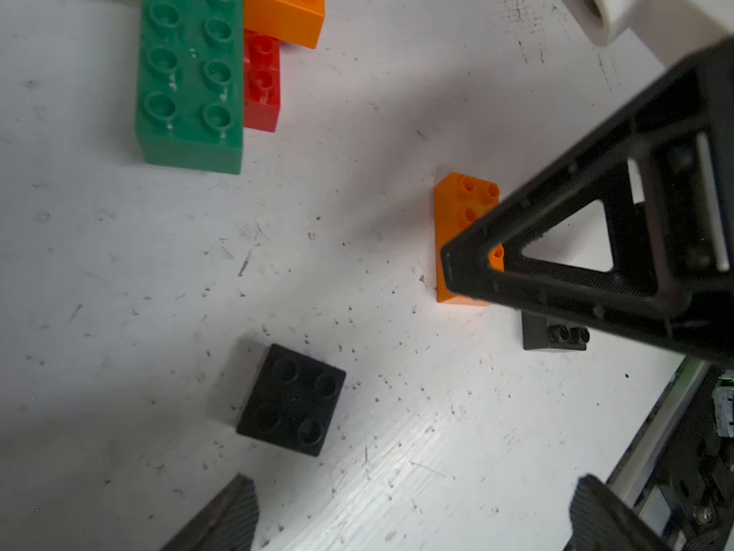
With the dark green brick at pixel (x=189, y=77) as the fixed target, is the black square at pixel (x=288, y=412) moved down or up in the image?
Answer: up
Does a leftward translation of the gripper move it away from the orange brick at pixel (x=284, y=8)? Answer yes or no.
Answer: no
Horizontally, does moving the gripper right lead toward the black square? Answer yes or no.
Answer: no
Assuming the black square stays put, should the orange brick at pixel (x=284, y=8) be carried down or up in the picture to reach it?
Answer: down
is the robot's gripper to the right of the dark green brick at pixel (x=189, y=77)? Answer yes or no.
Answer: yes
